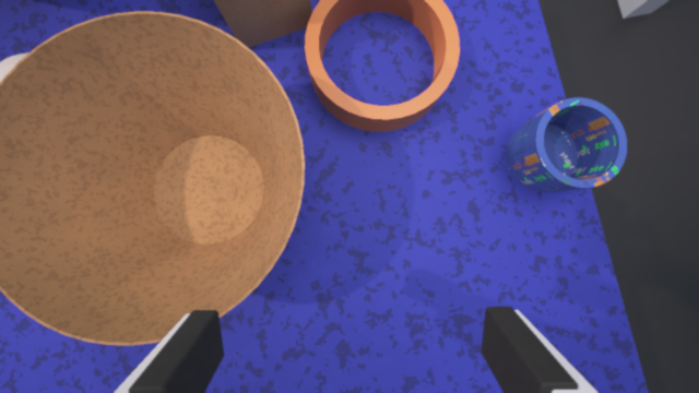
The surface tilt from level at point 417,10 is 90 deg.
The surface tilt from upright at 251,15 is 0 deg.
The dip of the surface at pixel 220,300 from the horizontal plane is 68 deg.
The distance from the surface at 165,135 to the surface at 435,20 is 18.0 cm.
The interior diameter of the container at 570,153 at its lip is 4.2 cm.
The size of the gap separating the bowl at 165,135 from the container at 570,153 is 12.7 cm.
